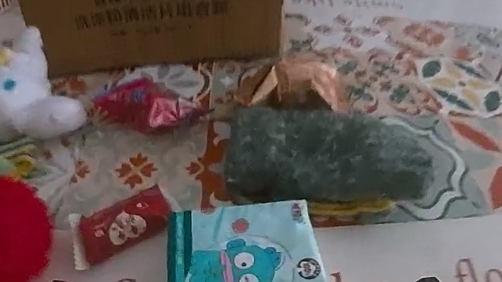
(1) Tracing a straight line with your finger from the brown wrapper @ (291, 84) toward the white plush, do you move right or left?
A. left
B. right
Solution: A. left
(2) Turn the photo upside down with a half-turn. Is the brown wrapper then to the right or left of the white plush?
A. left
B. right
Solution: A. left
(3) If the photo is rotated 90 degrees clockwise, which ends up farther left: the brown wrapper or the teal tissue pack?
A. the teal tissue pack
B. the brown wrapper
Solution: A. the teal tissue pack
